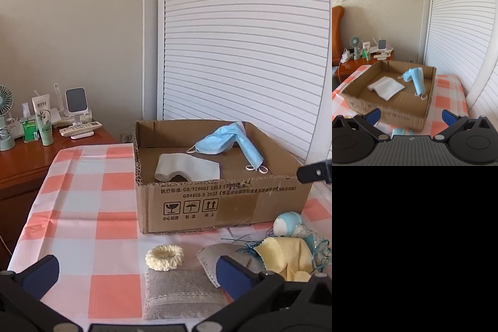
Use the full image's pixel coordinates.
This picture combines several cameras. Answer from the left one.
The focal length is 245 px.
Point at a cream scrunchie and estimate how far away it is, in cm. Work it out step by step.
Position in the image: (164, 257)
Edge pixels: (145, 257), (183, 257)
Size in pixels = 183 - 145 = 38 px
Actual size ≈ 4.3 cm
Depth = focal length * actual size / size in pixels = 245 * 4.3 / 38 = 27.7 cm
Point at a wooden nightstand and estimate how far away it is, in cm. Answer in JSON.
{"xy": [18, 163], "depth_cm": 61.6}
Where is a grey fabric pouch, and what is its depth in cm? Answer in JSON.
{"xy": [180, 298], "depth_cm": 22.5}
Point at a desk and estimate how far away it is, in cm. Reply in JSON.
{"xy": [77, 209], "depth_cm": 36.1}
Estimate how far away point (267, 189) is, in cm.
28.5
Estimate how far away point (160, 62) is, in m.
0.954
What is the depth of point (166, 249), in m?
0.285
